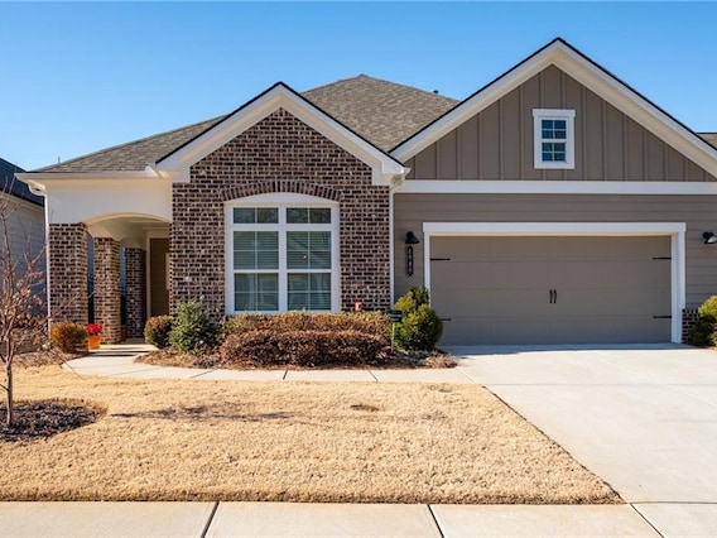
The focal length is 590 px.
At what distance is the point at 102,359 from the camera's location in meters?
11.0

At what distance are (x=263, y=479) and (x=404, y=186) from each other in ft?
28.3

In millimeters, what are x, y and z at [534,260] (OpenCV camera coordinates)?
(3811, -178, 12758)

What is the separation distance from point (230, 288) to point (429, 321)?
3.92m

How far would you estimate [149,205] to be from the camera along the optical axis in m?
12.1

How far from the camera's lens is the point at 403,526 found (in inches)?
155

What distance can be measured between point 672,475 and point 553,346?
767 cm

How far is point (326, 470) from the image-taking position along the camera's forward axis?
4.77 meters

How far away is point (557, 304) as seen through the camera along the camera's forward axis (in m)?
12.8

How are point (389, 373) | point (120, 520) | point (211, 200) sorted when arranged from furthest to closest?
point (211, 200)
point (389, 373)
point (120, 520)

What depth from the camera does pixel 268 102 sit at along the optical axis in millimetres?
11506

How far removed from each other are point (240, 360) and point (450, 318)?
472 cm

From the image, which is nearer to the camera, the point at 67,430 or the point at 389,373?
the point at 67,430

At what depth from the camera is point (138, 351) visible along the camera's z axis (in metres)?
12.0

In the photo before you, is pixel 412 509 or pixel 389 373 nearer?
pixel 412 509

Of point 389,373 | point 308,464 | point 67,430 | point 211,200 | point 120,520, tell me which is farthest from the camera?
point 211,200

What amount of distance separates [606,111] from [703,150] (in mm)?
2218

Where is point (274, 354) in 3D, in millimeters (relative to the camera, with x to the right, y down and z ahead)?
(-1404, 1428, 10004)

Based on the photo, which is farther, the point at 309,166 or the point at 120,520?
the point at 309,166

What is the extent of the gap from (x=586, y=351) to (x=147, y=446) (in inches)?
355

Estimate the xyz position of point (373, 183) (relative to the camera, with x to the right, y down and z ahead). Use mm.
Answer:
(289, -1680, 11715)

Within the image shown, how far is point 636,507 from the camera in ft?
14.0

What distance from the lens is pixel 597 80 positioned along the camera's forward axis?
12.6 metres
